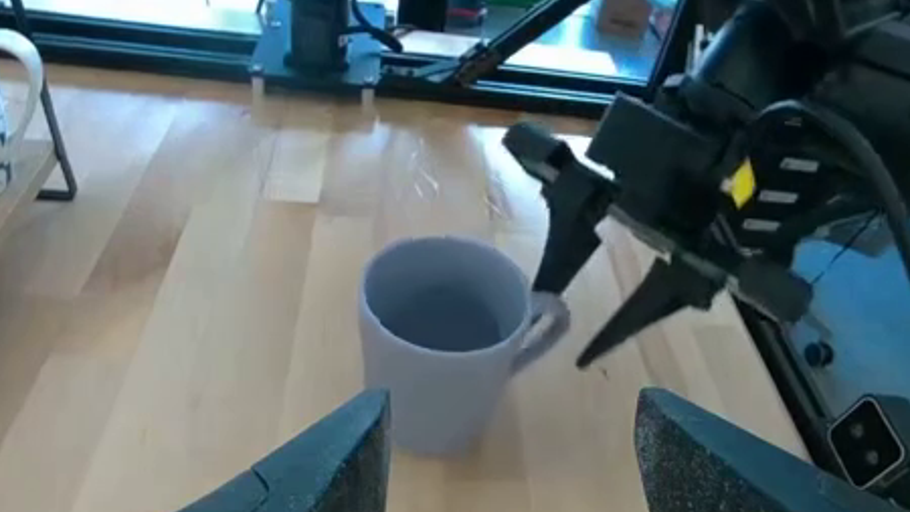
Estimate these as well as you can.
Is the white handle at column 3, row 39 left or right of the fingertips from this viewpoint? left
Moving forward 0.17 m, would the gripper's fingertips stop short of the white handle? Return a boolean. True
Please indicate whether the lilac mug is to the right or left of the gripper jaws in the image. left
